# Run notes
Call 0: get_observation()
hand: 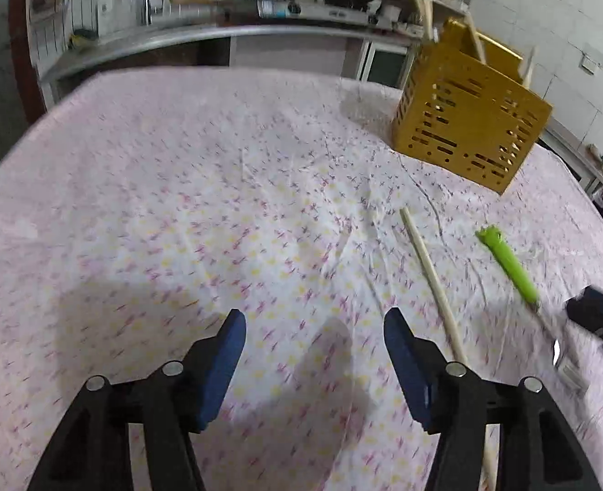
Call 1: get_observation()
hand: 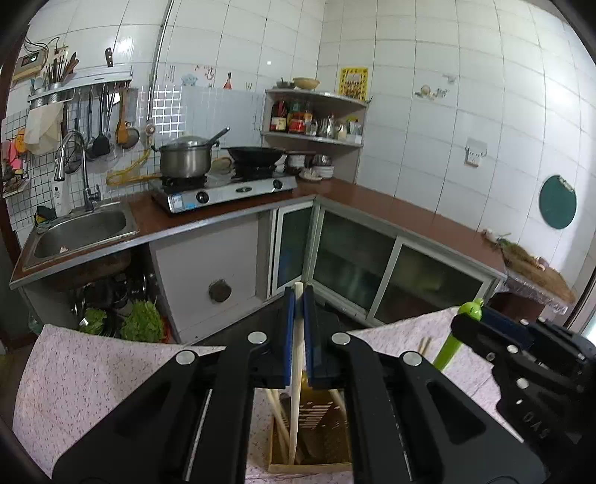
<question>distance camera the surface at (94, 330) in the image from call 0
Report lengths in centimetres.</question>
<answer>About 12.1 cm from the camera.</answer>
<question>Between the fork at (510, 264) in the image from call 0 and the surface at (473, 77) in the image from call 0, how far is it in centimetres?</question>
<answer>Roughly 17.8 cm in a straight line.</answer>
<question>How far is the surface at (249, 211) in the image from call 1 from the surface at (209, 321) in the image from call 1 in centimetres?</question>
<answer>The distance is about 65.3 cm.</answer>
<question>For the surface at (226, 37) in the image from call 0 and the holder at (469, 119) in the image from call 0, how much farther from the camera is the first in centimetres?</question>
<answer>The surface at (226, 37) in the image from call 0 is 47.0 cm farther back.</answer>
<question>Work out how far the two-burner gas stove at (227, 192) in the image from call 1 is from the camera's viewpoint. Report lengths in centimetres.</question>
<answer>The camera is 94.2 cm from the two-burner gas stove at (227, 192) in the image from call 1.</answer>
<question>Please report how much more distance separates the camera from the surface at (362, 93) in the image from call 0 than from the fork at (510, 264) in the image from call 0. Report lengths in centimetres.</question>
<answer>It's 17.8 cm farther away.</answer>
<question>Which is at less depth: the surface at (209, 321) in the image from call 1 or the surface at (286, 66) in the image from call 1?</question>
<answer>The nearer one is the surface at (209, 321) in the image from call 1.</answer>
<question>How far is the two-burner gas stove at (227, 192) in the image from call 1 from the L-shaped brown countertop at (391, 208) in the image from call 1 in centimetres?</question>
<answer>roughly 91.3 cm</answer>
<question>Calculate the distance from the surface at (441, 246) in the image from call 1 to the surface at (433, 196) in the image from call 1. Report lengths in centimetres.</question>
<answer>Around 63.4 cm, point to point.</answer>
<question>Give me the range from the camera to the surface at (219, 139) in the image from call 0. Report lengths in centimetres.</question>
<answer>Depth: 23.8 cm.</answer>
